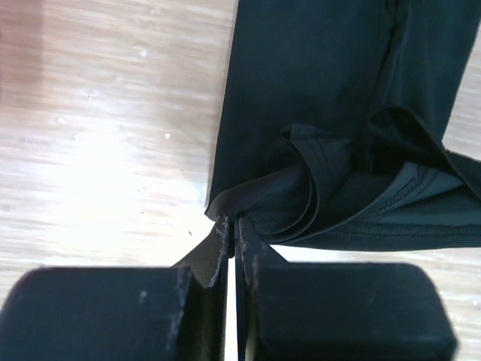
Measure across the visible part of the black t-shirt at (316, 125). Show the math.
True size ≈ 21.3 cm
Edges: (220, 125), (446, 125)
Size in pixels = 446 - 220 = 226 px
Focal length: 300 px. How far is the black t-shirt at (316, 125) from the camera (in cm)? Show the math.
Depth = focal length × true size / size in pixels = 300 × 21.3 / 226 = 28.3 cm
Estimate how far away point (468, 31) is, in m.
0.257
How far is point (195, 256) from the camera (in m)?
0.089
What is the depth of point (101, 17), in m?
0.235
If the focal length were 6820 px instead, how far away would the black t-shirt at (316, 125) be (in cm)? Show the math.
Depth = focal length × true size / size in pixels = 6820 × 21.3 / 226 = 642.8 cm
